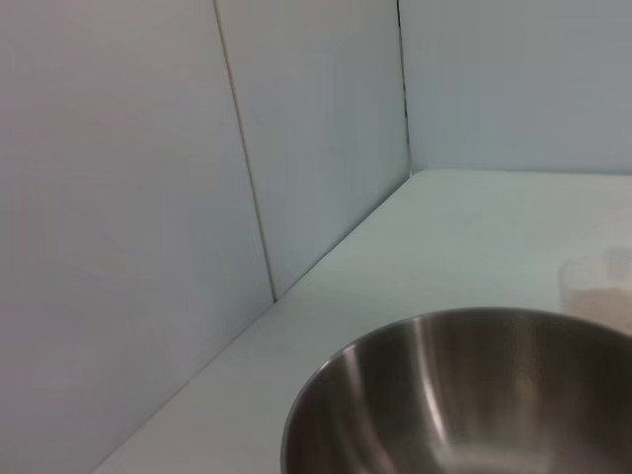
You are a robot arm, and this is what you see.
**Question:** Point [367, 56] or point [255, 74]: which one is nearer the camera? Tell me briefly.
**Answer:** Point [255, 74] is closest.

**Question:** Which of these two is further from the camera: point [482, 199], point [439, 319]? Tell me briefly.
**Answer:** The farther one is point [482, 199].

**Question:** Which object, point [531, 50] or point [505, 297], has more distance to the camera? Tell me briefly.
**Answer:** I'd go with point [531, 50].

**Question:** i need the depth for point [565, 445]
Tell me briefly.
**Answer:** Roughly 369mm.

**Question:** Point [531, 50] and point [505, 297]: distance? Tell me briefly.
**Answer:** They're about 366mm apart.

